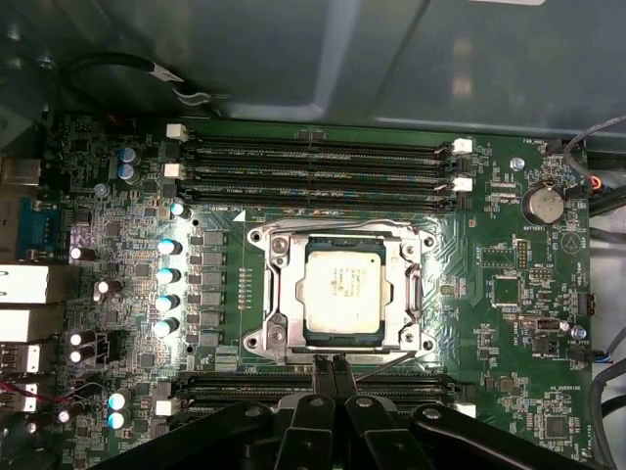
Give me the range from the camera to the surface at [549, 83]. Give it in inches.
6.6 in
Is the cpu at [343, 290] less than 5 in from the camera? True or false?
False
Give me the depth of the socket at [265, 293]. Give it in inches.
8.1 in
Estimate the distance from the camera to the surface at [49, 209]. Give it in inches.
7.9 in
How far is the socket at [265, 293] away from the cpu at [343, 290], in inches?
1.6 in
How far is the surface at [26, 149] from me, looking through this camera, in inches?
7.5 in
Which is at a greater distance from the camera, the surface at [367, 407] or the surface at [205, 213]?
The surface at [205, 213]
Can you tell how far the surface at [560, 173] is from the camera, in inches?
8.9 in
